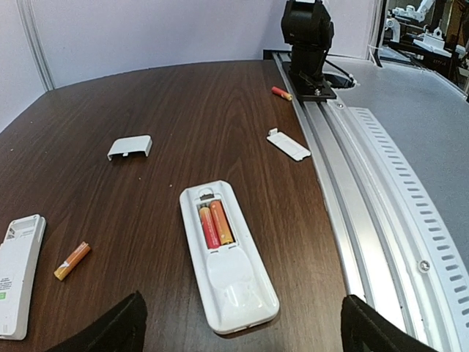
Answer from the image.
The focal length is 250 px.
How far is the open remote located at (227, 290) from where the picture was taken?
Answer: It's 0.150 metres away.
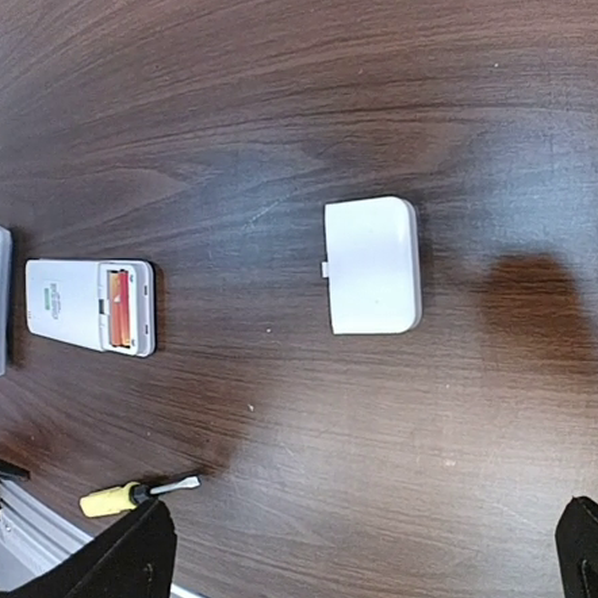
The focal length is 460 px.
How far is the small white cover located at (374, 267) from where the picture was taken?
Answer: It's 0.183 metres away.
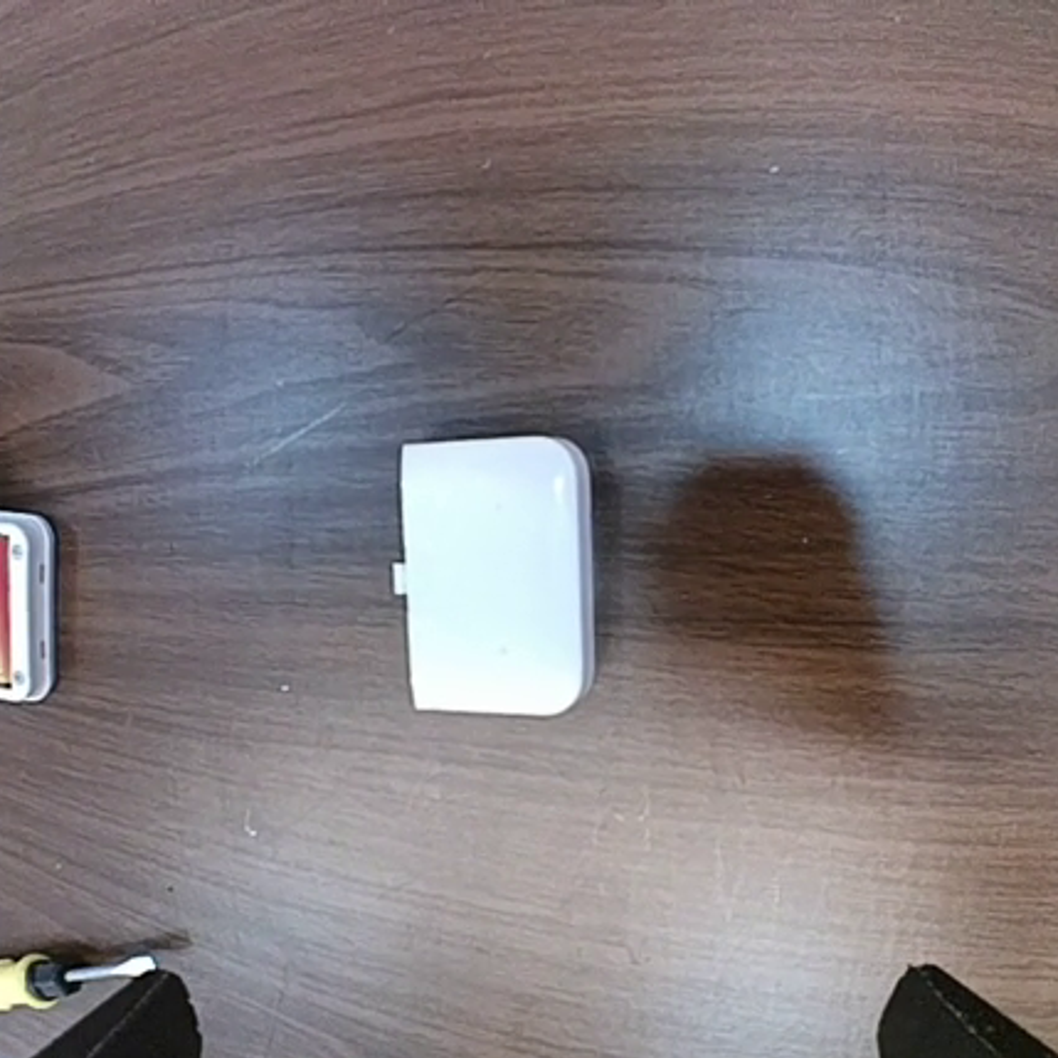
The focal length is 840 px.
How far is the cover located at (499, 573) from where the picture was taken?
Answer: It's 0.162 metres away.
